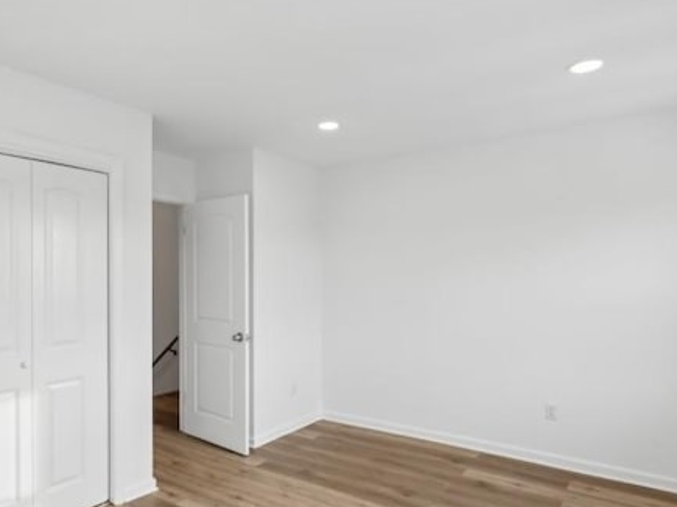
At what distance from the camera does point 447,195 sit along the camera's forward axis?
4340mm

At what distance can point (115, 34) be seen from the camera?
7.24 ft

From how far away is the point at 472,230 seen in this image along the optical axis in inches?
166

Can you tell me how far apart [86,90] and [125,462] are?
225 cm

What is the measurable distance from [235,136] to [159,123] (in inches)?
23.0

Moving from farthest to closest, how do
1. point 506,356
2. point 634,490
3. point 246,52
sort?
point 506,356, point 634,490, point 246,52

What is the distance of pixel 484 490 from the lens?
3.33m

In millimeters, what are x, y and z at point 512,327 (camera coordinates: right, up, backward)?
(1345, -586, -4027)

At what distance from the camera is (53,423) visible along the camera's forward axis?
259 cm

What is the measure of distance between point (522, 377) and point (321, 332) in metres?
1.88

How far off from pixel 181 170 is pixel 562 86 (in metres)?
2.96

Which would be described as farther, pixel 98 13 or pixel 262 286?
pixel 262 286

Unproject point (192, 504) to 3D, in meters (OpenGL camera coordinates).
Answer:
(-0.91, -1.56, -2.93)

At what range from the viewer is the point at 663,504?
322 cm

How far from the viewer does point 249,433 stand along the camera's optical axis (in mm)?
3992

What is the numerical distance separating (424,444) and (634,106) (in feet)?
9.53

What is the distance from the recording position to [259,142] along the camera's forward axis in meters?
3.98

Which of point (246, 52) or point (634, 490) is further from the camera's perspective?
point (634, 490)

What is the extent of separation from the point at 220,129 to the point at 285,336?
6.22ft

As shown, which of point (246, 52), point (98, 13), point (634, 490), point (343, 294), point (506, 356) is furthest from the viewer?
point (343, 294)

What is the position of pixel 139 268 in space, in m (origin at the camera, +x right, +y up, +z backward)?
(-1.28, -0.10, -3.08)

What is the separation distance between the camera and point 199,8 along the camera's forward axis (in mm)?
2033
